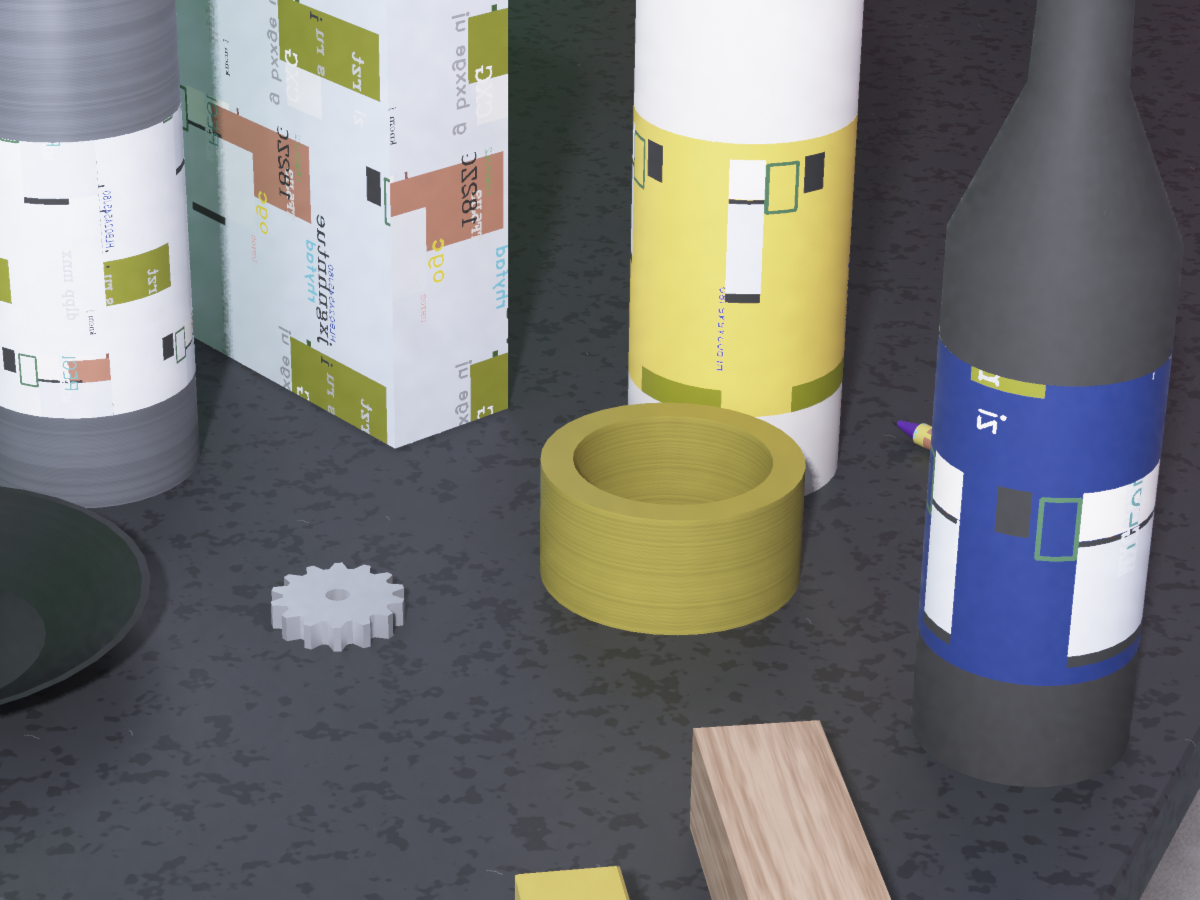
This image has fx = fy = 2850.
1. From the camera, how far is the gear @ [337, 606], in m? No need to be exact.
about 1.05 m
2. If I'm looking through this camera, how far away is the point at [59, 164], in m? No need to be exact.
about 1.08 m
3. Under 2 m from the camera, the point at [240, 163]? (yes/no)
yes
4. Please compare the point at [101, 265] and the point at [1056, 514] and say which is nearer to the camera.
the point at [1056, 514]
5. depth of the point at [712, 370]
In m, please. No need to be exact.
about 1.13 m
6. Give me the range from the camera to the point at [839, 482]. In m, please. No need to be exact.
about 1.17 m
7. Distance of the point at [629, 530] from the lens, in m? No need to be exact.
about 1.04 m
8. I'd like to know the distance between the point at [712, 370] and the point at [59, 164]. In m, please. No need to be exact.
about 0.26 m
